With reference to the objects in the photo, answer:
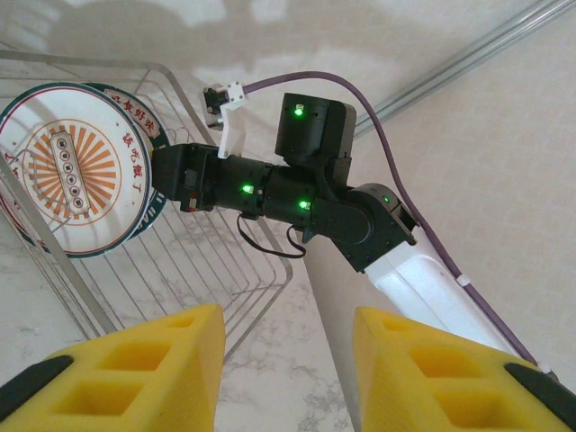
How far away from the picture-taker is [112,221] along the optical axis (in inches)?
14.64

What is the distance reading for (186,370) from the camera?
6.4 cm

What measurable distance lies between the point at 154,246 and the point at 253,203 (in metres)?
0.256

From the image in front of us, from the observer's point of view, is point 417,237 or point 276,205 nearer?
point 417,237

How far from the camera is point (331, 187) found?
32.2cm

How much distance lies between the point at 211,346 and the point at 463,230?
0.743 m

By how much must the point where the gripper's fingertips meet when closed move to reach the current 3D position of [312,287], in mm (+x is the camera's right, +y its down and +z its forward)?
(65, 155, 798)

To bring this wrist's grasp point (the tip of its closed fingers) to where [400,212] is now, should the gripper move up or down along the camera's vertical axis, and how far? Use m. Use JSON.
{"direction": "up", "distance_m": 0.031}

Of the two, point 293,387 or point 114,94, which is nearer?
point 114,94

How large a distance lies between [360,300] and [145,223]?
22.63 inches

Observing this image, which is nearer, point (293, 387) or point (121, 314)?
point (121, 314)

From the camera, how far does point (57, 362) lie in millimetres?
63

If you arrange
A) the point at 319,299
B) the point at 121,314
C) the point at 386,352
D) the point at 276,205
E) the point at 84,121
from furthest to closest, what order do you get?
the point at 319,299
the point at 121,314
the point at 84,121
the point at 276,205
the point at 386,352

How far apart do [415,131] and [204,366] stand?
32.72 inches

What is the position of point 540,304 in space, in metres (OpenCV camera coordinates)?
(0.456, 0.162, 0.626)

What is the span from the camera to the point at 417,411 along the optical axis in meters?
0.052

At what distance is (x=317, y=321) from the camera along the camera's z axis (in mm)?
798

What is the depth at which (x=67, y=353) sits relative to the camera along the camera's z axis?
2.61 inches

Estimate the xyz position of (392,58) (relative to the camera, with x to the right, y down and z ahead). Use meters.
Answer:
(0.213, -0.312, 0.702)

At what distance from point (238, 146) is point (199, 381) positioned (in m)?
0.323

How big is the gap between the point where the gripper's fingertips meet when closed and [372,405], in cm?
2.9

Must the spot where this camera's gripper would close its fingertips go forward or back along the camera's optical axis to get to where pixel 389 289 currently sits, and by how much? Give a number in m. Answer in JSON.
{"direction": "forward", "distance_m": 0.220}

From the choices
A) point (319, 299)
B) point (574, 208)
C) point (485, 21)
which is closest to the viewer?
point (574, 208)

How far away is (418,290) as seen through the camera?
12.03 inches

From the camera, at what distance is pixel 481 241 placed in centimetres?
69.6

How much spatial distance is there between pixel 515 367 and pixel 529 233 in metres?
0.720

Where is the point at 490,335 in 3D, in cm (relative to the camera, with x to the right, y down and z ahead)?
(17.0, 10.1, 29.1)
